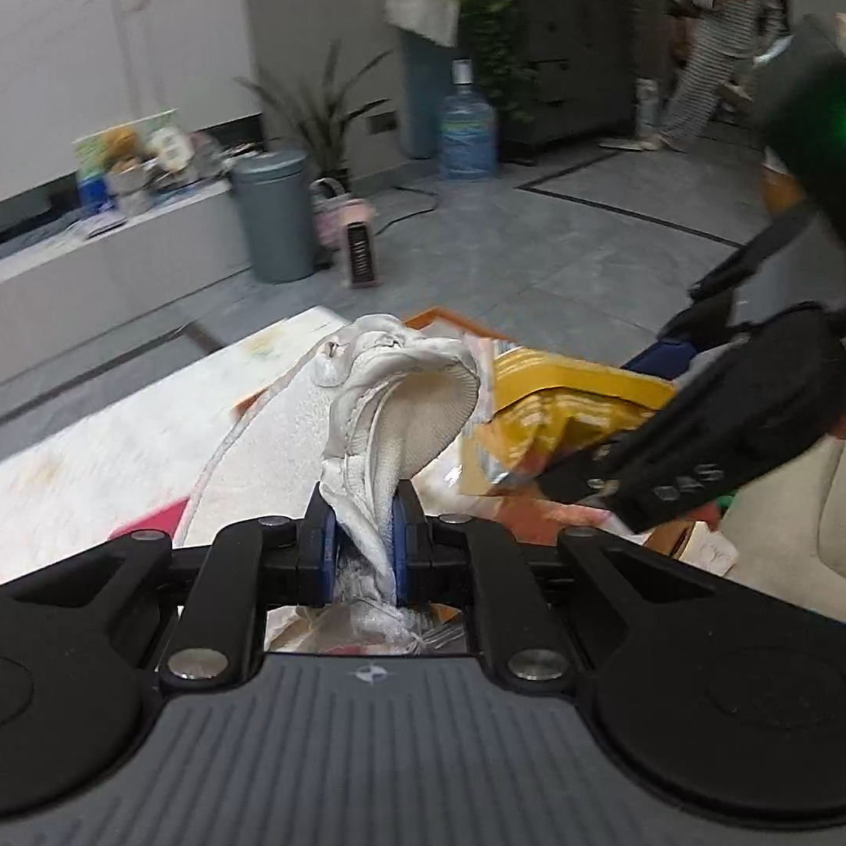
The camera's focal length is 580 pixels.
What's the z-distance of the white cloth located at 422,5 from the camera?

The white cloth located at 422,5 sits about 208.7 cm away.

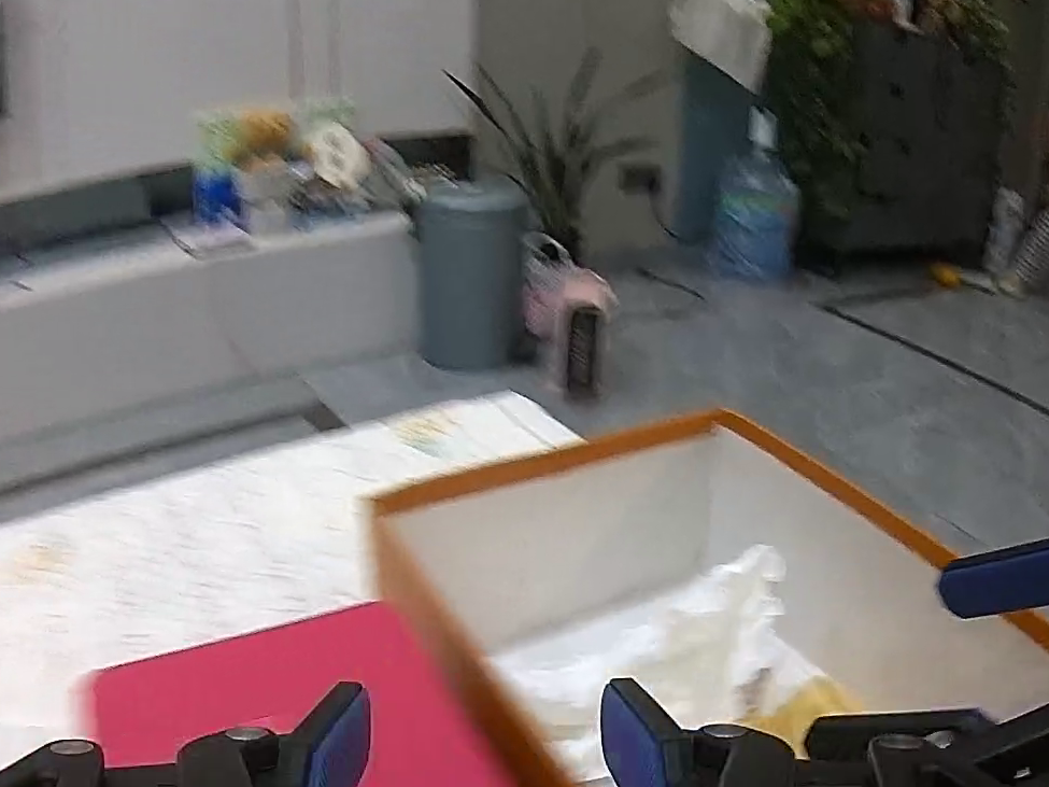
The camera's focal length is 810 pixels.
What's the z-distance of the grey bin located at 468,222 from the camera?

The grey bin located at 468,222 sits about 156.9 cm away.

